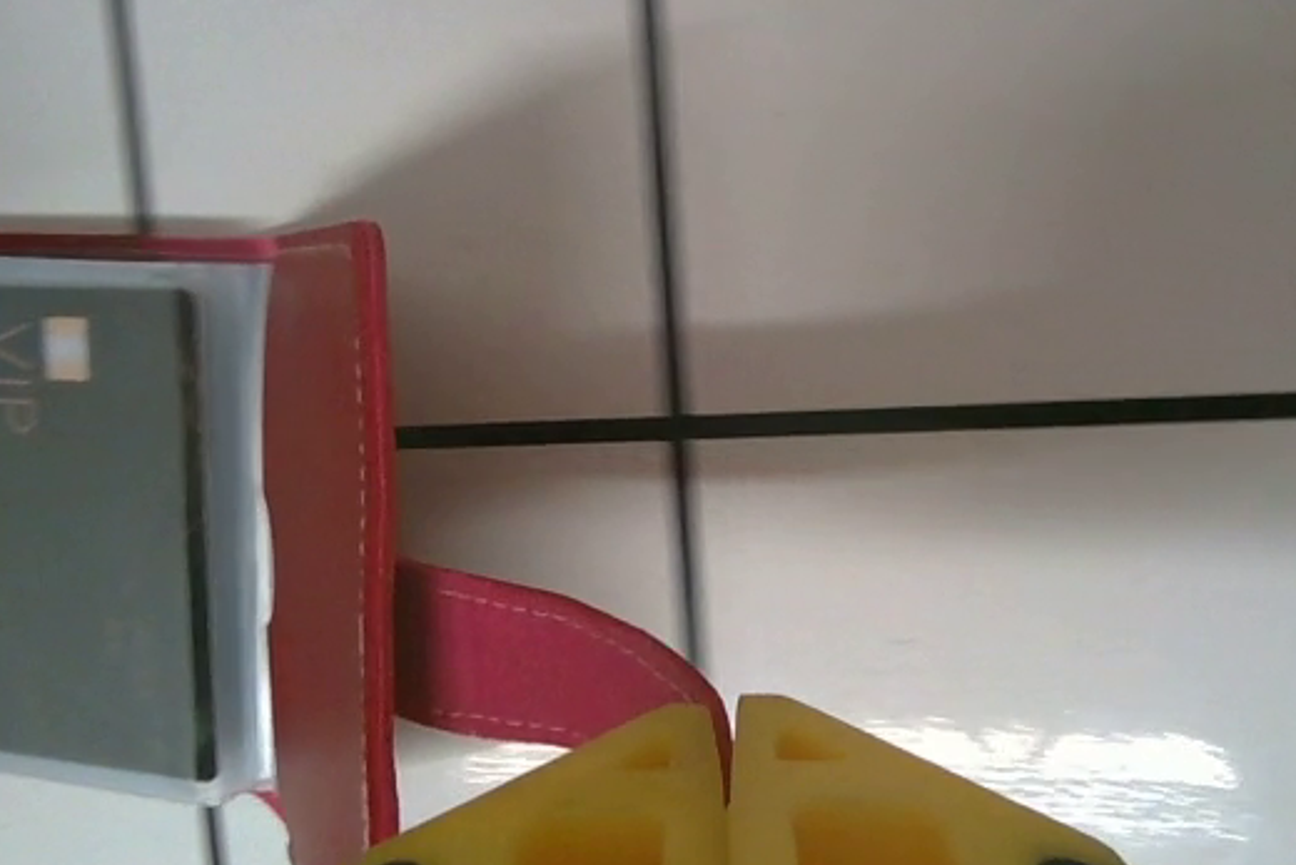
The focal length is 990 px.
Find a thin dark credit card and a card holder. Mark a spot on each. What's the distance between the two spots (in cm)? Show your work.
Thin dark credit card: at (71, 382), depth: about 16.7 cm
Card holder: at (375, 636), depth: about 14.3 cm
Offset across the image: about 7.1 cm
Depth offset = 16.7 - 14.3 = 2.4 cm
Straight-line distance = sqrt(offset across the image^2 + depth offset^2) = sqrt(7.1^2 + 2.4^2) = 7.5 cm
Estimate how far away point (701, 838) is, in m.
0.07
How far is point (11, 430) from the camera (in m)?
0.17
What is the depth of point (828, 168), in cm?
15.0
